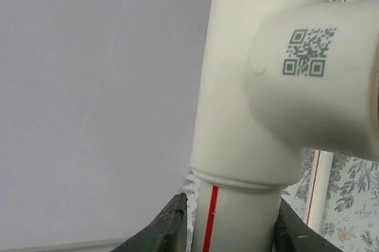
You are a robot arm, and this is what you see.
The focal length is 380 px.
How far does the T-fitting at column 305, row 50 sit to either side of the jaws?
19 millimeters right
